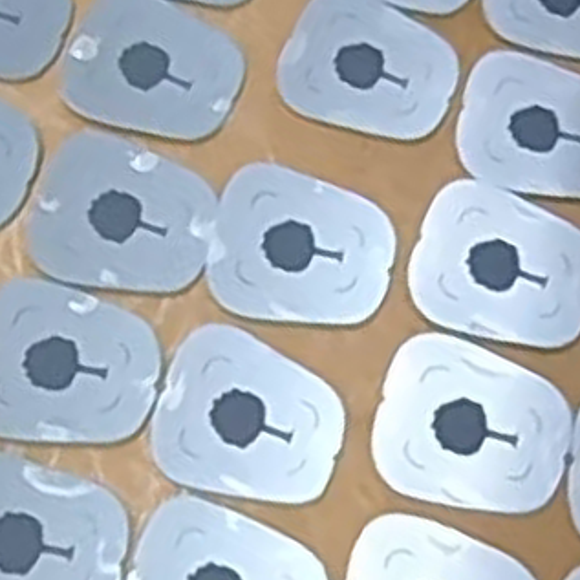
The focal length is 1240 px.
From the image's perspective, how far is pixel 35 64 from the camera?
273 mm

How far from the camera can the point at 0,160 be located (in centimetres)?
26.6

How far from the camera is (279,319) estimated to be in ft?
0.866

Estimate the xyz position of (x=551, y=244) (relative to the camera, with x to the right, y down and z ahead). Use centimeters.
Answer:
(5.6, -1.0, 27.5)

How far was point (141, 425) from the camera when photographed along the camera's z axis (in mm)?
255

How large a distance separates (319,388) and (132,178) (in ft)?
0.199

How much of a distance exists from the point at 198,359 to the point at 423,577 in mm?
62

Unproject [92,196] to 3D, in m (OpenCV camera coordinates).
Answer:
(-0.043, -0.020, 0.266)

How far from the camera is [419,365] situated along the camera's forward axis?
0.265 metres

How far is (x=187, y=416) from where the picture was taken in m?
0.256

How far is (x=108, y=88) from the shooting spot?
0.272 m

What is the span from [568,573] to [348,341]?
6.3cm

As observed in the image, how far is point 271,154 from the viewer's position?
0.900 ft

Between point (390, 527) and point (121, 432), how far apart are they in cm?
5.7

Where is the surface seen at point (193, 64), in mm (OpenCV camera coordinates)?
(-22, -51, 277)

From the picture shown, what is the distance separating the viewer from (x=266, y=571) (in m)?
0.249

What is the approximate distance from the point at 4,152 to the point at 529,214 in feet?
0.381

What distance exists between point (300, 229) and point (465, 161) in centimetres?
4.1
